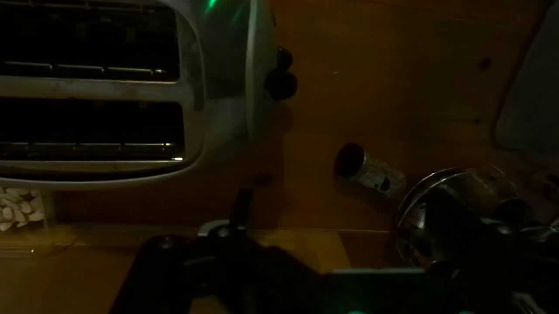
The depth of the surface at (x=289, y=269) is 3.4 in.
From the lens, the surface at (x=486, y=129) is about 17.2 in away.
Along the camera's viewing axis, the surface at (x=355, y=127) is 16.2 in out.
